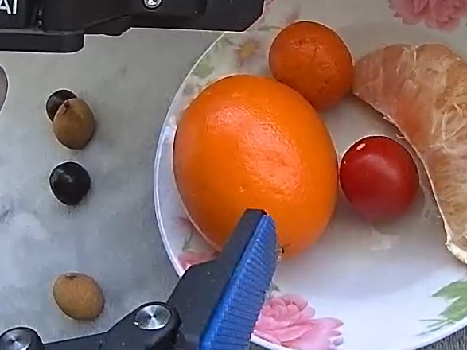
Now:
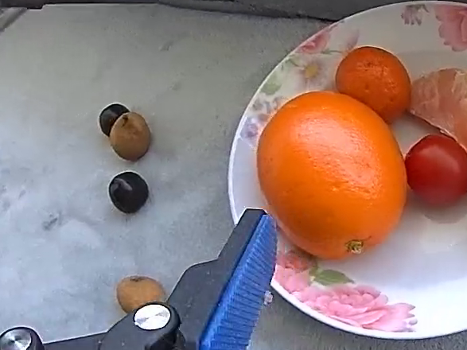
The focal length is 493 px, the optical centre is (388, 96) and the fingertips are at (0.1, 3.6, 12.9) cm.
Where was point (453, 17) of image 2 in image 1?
out of view
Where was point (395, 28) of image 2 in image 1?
out of view
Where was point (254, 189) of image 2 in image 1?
[172, 183]
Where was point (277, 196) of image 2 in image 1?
[189, 192]
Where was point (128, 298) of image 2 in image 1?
[63, 296]
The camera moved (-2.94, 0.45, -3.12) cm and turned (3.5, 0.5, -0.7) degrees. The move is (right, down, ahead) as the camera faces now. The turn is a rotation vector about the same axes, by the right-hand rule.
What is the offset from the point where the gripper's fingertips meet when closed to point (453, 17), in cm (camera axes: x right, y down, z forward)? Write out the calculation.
In image 1: out of view, so can't triangulate
Depth: about 26.7 cm
Right of the camera = (x - centre x) * depth / focal length = (453 - 388) * 26.7 / 493 = 3.5 cm
Down from the camera = (y - centre y) * depth / focal length = (17 - 96) * 26.7 / 493 = -4.3 cm
From the fingertips = (right, down, depth) - fingertips = (3.5, -4.3, 26.7) - (0.1, 3.6, 12.9) = (3.4, -7.9, 13.8) cm
Between the fingers? no
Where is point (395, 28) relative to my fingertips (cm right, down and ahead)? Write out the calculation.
In image 1: out of view, so can't triangulate
Depth: about 27.4 cm
Right of the camera = (x - centre x) * depth / focal length = (395 - 388) * 27.4 / 493 = 0.4 cm
Down from the camera = (y - centre y) * depth / focal length = (28 - 96) * 27.4 / 493 = -3.8 cm
From the fingertips = (right, down, depth) - fingertips = (0.4, -3.8, 27.4) - (0.1, 3.6, 12.9) = (0.3, -7.4, 14.5) cm
Between the fingers? no
